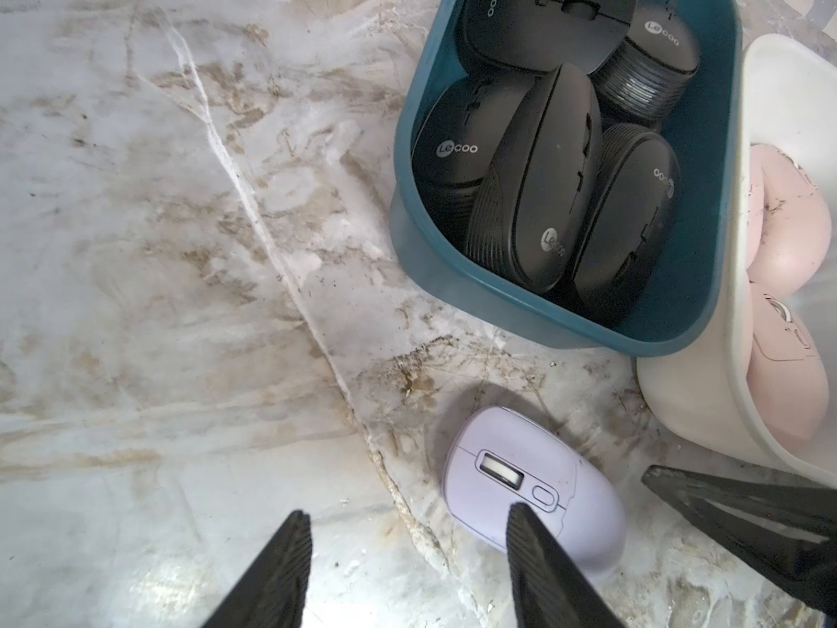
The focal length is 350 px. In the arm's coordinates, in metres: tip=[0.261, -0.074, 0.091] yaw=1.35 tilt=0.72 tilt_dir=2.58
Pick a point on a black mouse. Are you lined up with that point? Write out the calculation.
Black mouse: at (536, 188)
Where the gripper would land if it went straight down: (355, 471)
Error right in the picture ≈ 0.057 m
Error up in the picture ≈ 0.107 m
Picture right, in the arm's axes = (cos(yaw), sin(yaw)) = (cos(1.35), sin(1.35)) = (0.219, 0.976)
Picture up, in the arm's axes = (-sin(yaw), cos(yaw)) = (-0.976, 0.219)
Move = error right × picture right + error up × picture up = 0.057 × (0.219, 0.976) + 0.107 × (-0.976, 0.219) = (-0.092, 0.079) m
Goal = tip + move = (0.261, -0.074) + (-0.092, 0.079) = (0.169, 0.005) m
Length of the move = √((-0.092)² + 0.079²) = 0.121 m
Lined up (within 0.02 m)? 0.121 ≥ 0.02, so no
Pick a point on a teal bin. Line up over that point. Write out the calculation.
Teal bin: at (668, 319)
Where the gripper would land if it went straight down: (355, 471)
Error right in the picture ≈ 0.145 m
Error up in the picture ≈ 0.067 m
Picture right, in the arm's axes = (cos(yaw), sin(yaw)) = (cos(1.35), sin(1.35)) = (0.219, 0.976)
Picture up, in the arm's axes = (-sin(yaw), cos(yaw)) = (-0.976, 0.219)
Move = error right × picture right + error up × picture up = 0.145 × (0.219, 0.976) + 0.067 × (-0.976, 0.219) = (-0.034, 0.156) m
Goal = tip + move = (0.261, -0.074) + (-0.034, 0.156) = (0.227, 0.082) m
Length of the move = √((-0.034)² + 0.156²) = 0.160 m
Lined up to begin with (within 0.02 m)? 0.160 ≥ 0.02, so no
